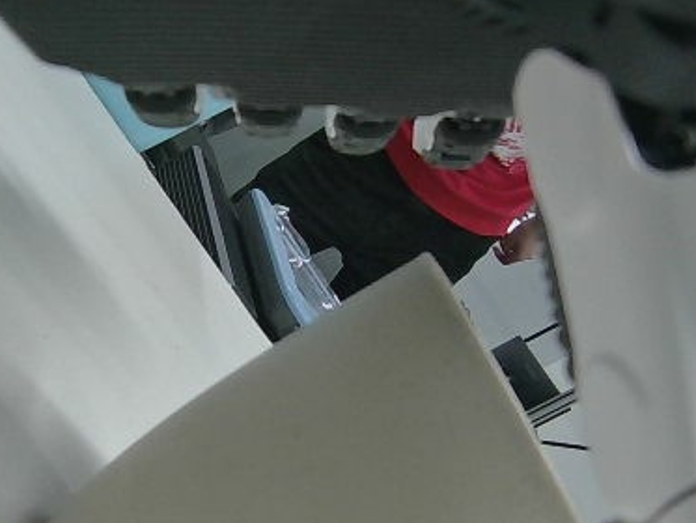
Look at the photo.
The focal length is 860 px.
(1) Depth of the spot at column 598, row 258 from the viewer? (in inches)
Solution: 3.1
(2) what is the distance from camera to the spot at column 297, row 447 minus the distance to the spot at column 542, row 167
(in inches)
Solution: 2.8
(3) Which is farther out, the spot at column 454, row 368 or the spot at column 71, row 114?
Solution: spot at column 71, row 114
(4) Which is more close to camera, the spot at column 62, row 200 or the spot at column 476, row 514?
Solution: spot at column 476, row 514
